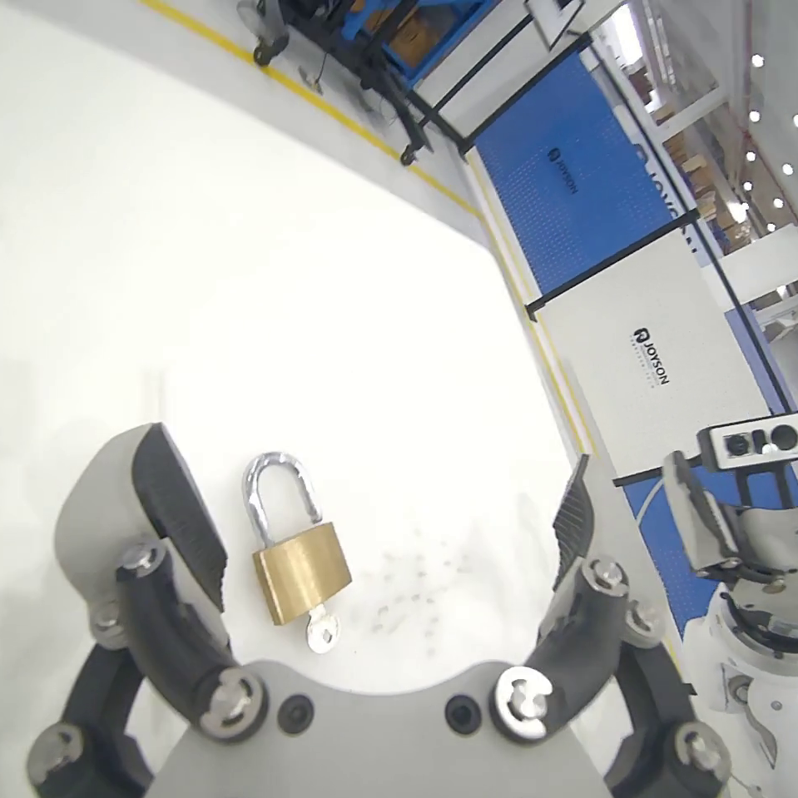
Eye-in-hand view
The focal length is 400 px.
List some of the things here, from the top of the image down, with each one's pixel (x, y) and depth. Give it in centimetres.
cardboard box: [415, 37], 219.8 cm
blue partition panel: [572, 189], 262.8 cm
blue partition panel: [736, 321], 215.9 cm
white partition panel: [656, 362], 245.1 cm
brass padlock: [296, 575], 17.3 cm

